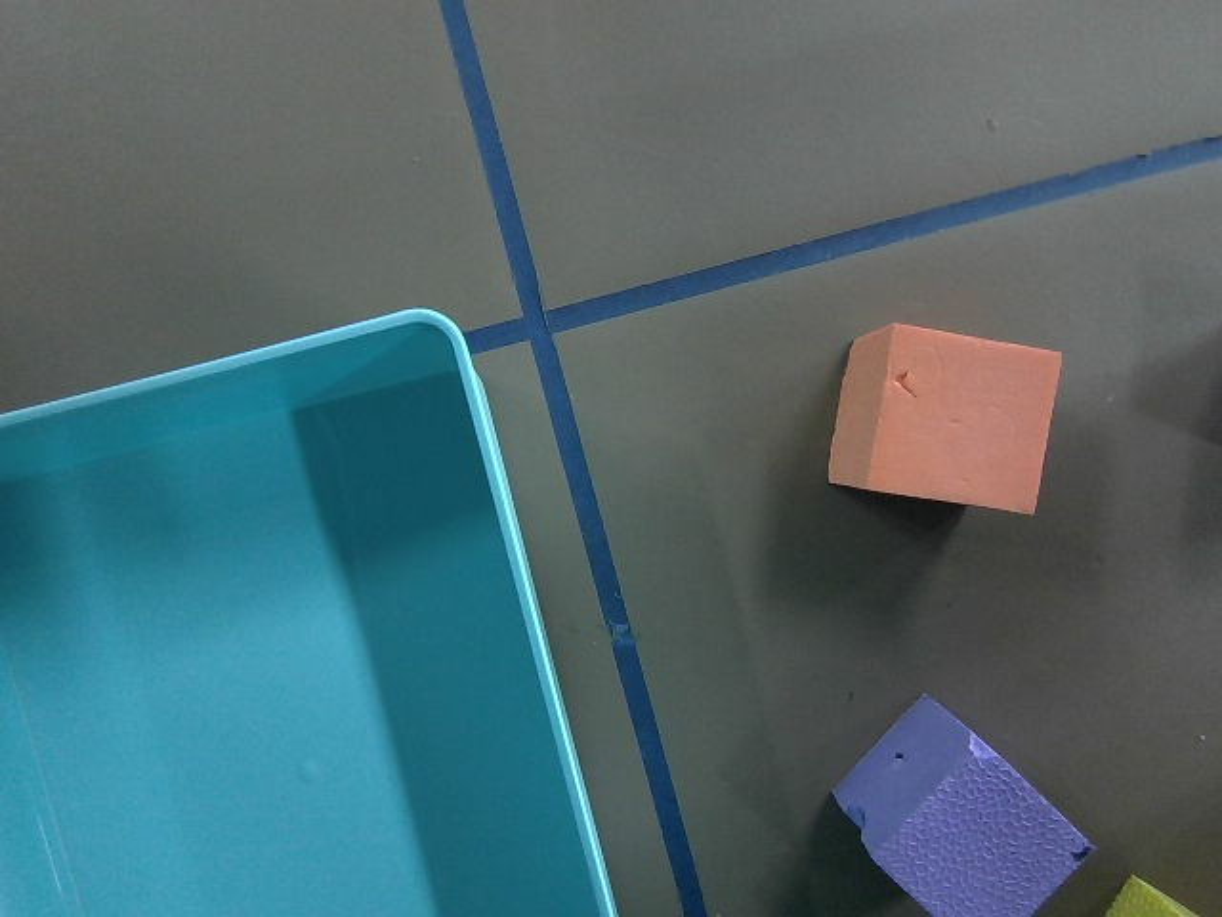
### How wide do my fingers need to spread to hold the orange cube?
0.077m.

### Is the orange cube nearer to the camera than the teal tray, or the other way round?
The orange cube.

